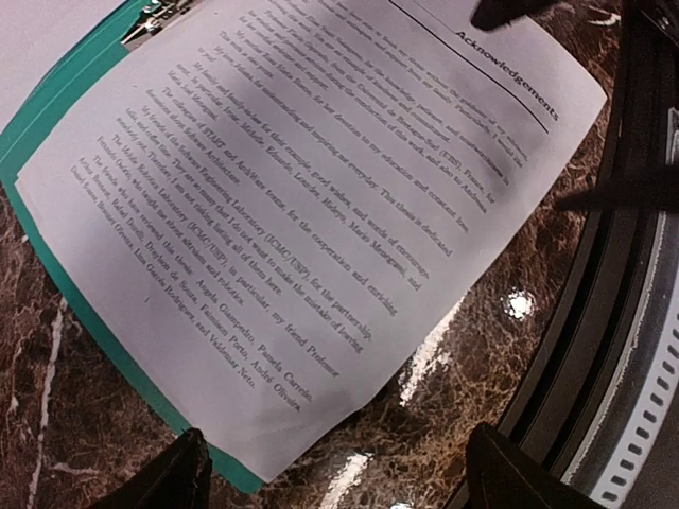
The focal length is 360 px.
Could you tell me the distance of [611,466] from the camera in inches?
5.58

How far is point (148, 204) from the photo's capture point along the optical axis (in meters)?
0.151

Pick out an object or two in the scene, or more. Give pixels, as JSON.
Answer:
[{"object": "white slotted strip", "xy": [637, 424]}]

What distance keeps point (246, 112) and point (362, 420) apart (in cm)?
14.9

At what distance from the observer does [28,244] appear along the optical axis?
0.495 feet

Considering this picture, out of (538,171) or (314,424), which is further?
(538,171)

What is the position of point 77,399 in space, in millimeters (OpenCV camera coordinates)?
(-125, 71, 141)

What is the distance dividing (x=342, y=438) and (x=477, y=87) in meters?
0.185

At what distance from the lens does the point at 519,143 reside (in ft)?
0.539

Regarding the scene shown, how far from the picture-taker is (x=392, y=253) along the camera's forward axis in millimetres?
151

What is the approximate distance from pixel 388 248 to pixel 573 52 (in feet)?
0.651

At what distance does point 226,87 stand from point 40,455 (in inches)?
8.74

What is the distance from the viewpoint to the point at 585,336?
155 mm

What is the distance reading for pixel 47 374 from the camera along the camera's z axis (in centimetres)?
14.2

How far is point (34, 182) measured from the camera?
14.7cm

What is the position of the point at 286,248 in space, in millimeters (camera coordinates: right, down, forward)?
(-18, -3, 150)
